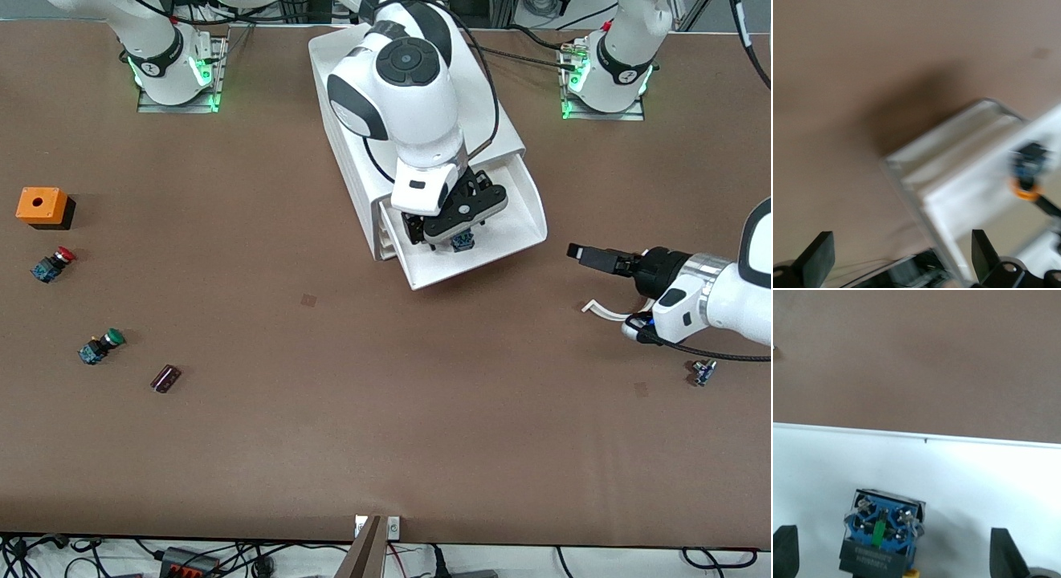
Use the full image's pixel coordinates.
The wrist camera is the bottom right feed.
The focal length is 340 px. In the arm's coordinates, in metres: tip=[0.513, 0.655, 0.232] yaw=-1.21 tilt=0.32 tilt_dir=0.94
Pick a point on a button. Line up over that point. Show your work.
Button: at (879, 547)
Where the gripper would land: (905, 528)
Offset right in the picture ≈ -0.013 m
Offset up in the picture ≈ -0.009 m
Picture right, in the arm's axes = (cos(yaw), sin(yaw)) = (cos(-1.21), sin(-1.21)) = (0.353, -0.936)
Picture up, in the arm's axes = (-sin(yaw), cos(yaw)) = (0.936, 0.353)
Move = offset right * picture right + offset up * picture up = -0.013 * (0.353, -0.936) + (-0.009) * (0.936, 0.353) = (-0.013, 0.009) m
New position = tip + move = (0.513, 0.655) + (-0.013, 0.009) = (0.500, 0.664) m
Distance to move = sqrt((-0.013)^2 + 0.009^2) = 0.016 m
Lined up before the move (within 0.02 m)? 0.016 < 0.02, so yes
